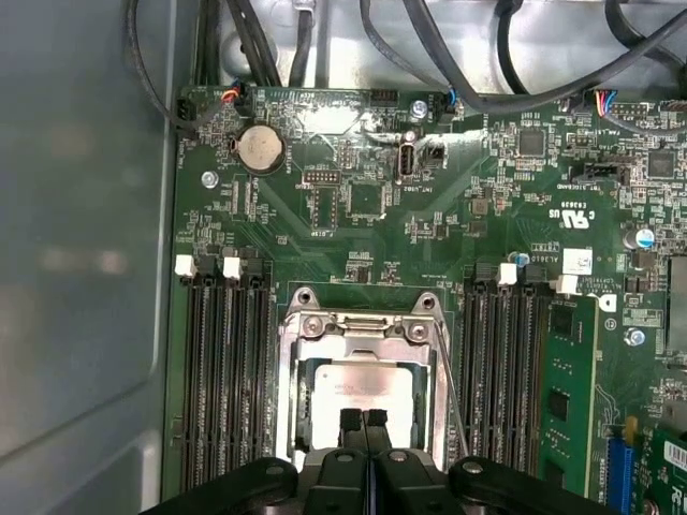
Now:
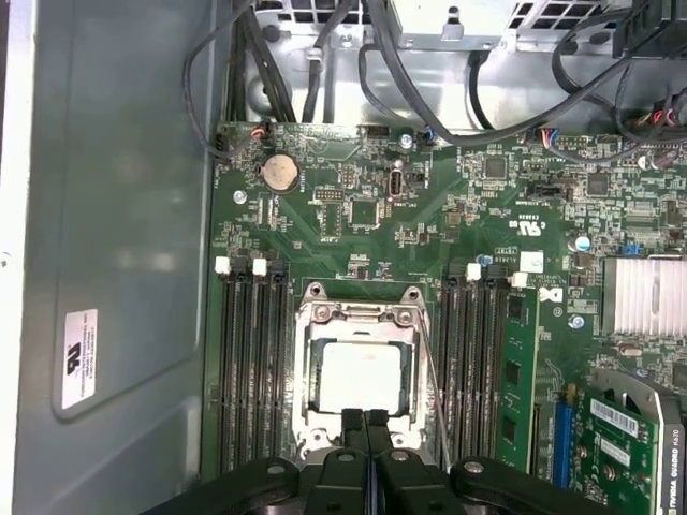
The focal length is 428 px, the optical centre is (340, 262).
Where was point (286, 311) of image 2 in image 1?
[267, 324]
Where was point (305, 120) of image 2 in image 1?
[292, 85]
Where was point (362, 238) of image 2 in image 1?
[363, 232]
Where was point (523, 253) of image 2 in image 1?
[566, 251]
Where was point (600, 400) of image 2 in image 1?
[679, 444]
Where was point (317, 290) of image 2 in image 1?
[306, 297]
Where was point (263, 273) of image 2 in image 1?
[237, 275]
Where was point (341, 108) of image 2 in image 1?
[338, 71]
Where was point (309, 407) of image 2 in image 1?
[296, 445]
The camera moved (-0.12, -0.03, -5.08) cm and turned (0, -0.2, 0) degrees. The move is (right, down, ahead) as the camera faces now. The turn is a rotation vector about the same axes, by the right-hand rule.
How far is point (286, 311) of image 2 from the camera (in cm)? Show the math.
Same point in image 1: (267, 324)
Lens distortion: small
Without the rotation = (267, 324) rotated by (0, 0.2, 0) degrees = (269, 324)
Disparity in x = 269 − 286 = -17 px
Pixels from centre = 269 − 340 = -71 px
Depth = (focal length × move right − pixels from centre × move ahead) / disparity = (428 × (-0.12) − (-71) × (-5.08)) / (-17) = (-51.36 − 360.68) / (-17) = -412.04 / (-17) = 24.2 cm
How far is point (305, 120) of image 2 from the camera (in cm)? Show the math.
Same point in image 1: (292, 85)
Lens distortion: small
Without the rotation = (292, 85) rotated by (0, 0.2, 0) degrees = (294, 85)
Disparity in y = 85 − 120 = -35 px
Pixels from centre = 85 − 262 = -177 px
Depth = (focal length × move down − pixels from centre × move ahead) / disparity = (428 × (-0.03) − (-177) × (-5.08)) / (-35) = (-12.84 − 899.16) / (-35) = -912 / (-35) = 26.1 cm
